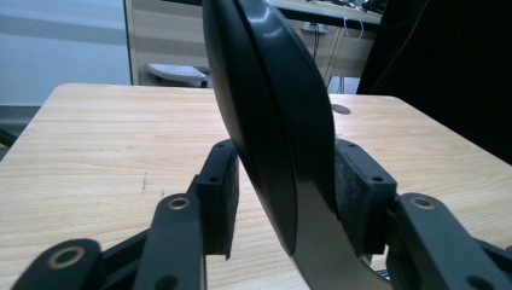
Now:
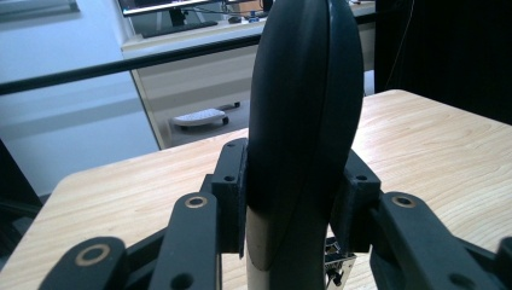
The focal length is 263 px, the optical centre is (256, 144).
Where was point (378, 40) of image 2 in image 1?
[373, 51]
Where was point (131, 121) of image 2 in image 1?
[109, 53]
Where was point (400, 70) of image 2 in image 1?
[383, 85]
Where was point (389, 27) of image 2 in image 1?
[387, 42]
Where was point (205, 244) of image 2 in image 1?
on the gripper
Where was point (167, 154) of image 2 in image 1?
[180, 92]
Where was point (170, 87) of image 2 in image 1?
[162, 30]
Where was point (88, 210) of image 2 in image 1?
[98, 124]
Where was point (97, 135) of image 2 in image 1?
[66, 56]
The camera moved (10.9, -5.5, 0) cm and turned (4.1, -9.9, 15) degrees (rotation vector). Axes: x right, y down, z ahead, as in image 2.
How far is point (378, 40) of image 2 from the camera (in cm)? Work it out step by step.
Match in image 1: (373, 51)
Lens distortion: small
With the camera's turn undone = (373, 51) rotated by (-4.1, 9.9, -15) degrees = (399, 30)
Disparity in x = 399 - 378 = 21 px
Pixels from centre = 399 - 256 = 143 px
Depth = (focal length × move right - pixels from centre × move ahead) / disparity = (263 × 10.9 - 143 × 0) / 21 = (2866.7 - 0) / 21 = 2866.7 / 21 = 136.5 cm
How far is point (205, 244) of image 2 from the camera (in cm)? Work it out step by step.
Match in image 1: it moves with the camera, so can't triangulate
Depth ≈ 5.5 cm
